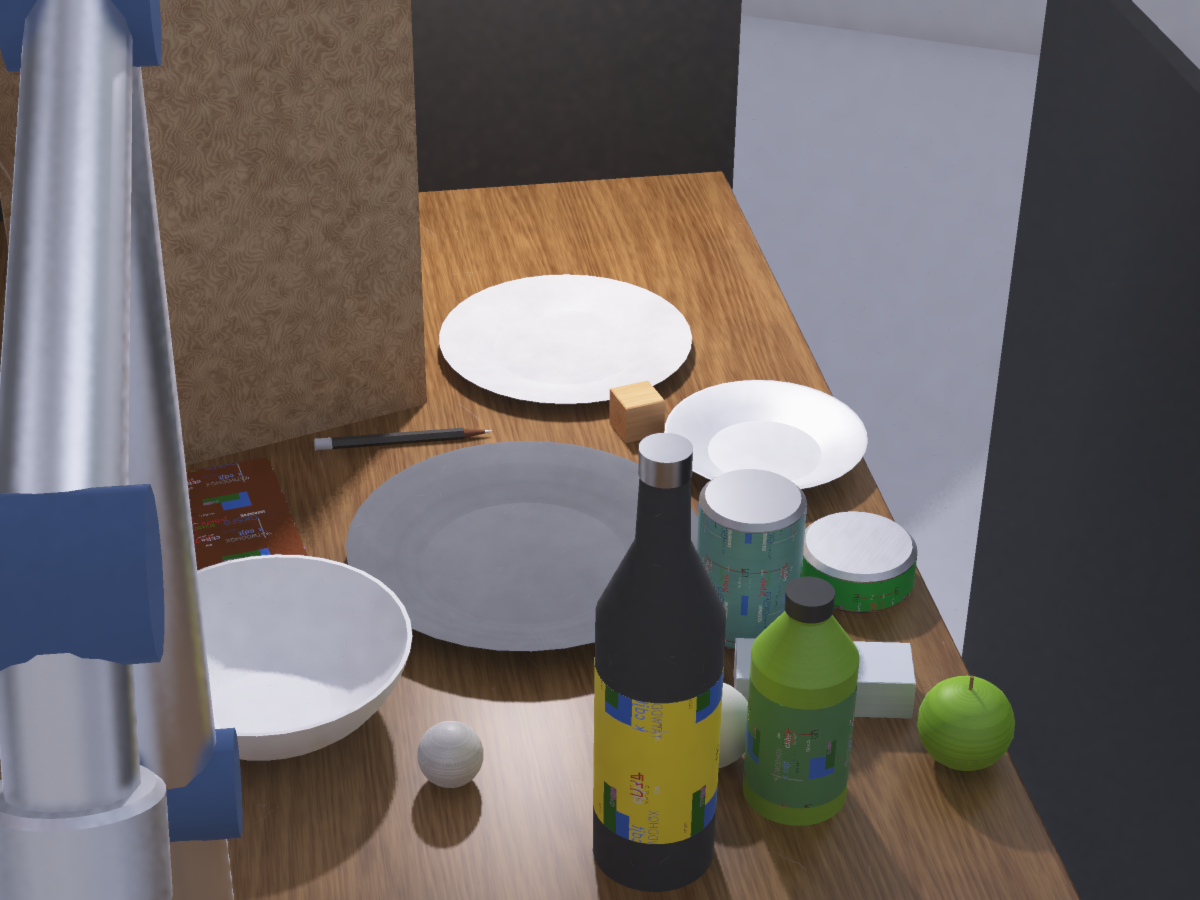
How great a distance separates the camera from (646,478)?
1201mm

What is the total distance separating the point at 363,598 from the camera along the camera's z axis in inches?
59.29

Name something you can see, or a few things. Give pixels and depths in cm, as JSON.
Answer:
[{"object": "bottle", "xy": [658, 690], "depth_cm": 124.9}, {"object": "cube", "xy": [636, 411], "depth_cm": 173.8}]

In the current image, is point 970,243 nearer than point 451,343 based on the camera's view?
No

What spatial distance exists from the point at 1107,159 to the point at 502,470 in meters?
0.700

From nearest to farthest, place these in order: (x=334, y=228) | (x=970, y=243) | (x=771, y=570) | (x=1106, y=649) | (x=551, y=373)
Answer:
1. (x=771, y=570)
2. (x=334, y=228)
3. (x=551, y=373)
4. (x=1106, y=649)
5. (x=970, y=243)

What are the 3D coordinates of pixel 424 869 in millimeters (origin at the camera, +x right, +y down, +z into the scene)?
(-109, 259, 1352)

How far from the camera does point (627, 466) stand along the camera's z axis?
168.4 centimetres

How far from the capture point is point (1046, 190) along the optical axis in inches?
86.14

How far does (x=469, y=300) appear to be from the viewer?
1913 mm

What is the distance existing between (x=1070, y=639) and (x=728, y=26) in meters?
0.712

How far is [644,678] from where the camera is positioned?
124.6 centimetres

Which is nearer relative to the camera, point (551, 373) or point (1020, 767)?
point (551, 373)

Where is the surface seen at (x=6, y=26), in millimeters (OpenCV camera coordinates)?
(-239, -170, 880)

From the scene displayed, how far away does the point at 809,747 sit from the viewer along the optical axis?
1.351 m

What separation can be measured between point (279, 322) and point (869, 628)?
51.3cm

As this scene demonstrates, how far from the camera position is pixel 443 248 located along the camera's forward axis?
6.635 feet

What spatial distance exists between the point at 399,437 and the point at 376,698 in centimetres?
38.5
